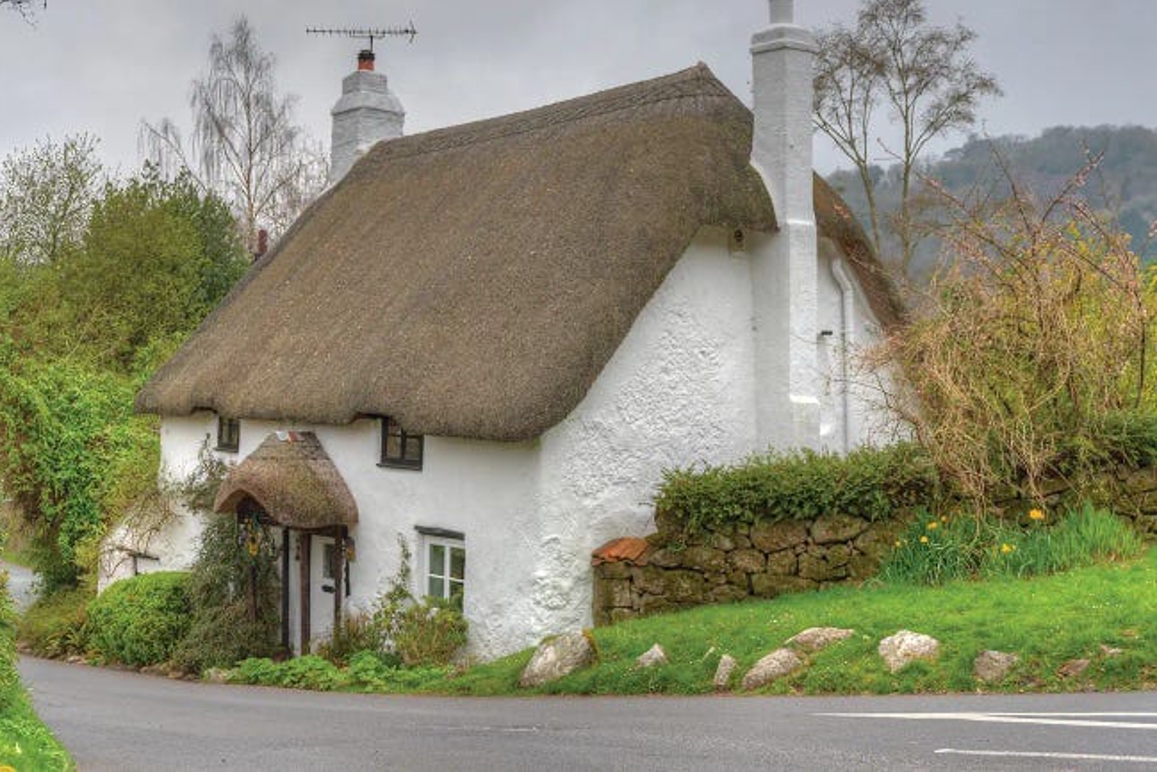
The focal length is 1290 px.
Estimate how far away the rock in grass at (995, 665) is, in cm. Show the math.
Opposite edges: (973, 662), (1017, 662)
Physical size ~ 35.5 cm
Size in pixels = 1017 - 973 = 44 px
Distance = focal length * physical size / size in pixels = 1290 * 35.5 / 44 = 1040.8 cm
